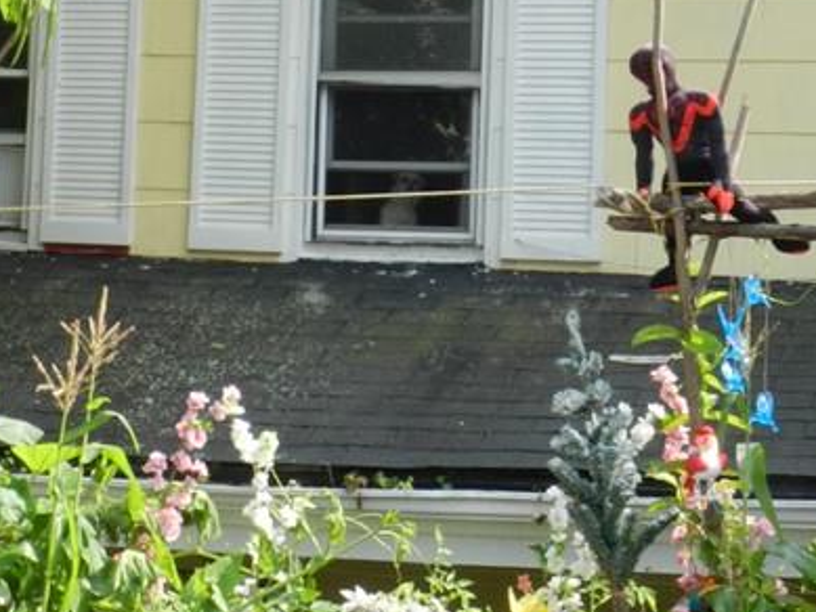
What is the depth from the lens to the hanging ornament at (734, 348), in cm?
610.2
